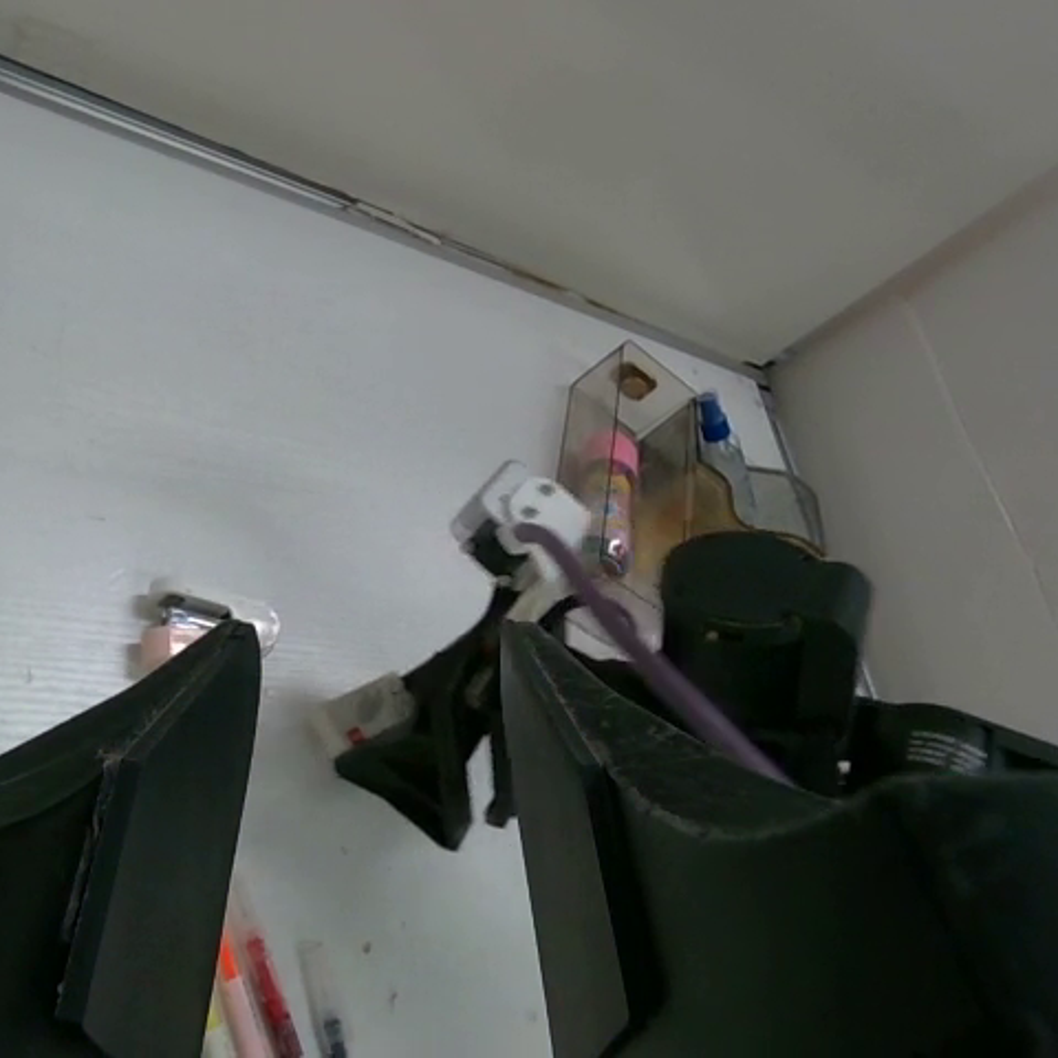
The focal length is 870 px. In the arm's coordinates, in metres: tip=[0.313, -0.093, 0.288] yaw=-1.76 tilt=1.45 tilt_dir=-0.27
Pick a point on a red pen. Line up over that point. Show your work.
Red pen: pixel (245, 926)
Spot straight below the gripper: (17, 878)
Error right in the picture ~ 0.103 m
Error up in the picture ~ -0.011 m
Picture right, in the arm's axes = (cos(yaw), sin(yaw)) = (cos(-1.76), sin(-1.76)) = (-0.188, -0.982)
Picture up, in the arm's axes = (-sin(yaw), cos(yaw)) = (0.982, -0.188)
Move = error right * picture right + error up * picture up = 0.103 * (-0.188, -0.982) + (-0.011) * (0.982, -0.188) = (-0.030, -0.099) m
Target = tip + move = (0.313, -0.093) + (-0.030, -0.099) = (0.283, -0.192) m
Length of the move = sqrt((-0.030)**2 + (-0.099)**2) = 0.103 m
Lined up before the move (within 0.02 m)? 0.103 >= 0.02, so no
